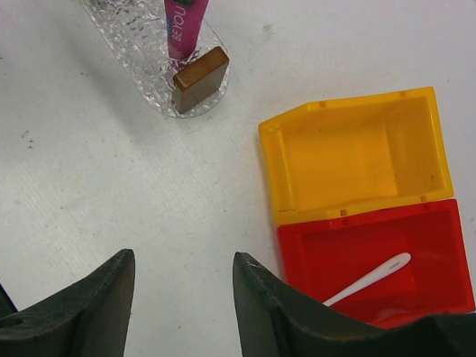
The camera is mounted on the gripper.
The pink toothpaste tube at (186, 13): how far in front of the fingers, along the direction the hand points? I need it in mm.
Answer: Roughly 243 mm.
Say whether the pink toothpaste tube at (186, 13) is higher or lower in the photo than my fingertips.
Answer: Higher.
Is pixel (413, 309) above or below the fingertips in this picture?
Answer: Below.
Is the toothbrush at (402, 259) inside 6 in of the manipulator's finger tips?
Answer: No.
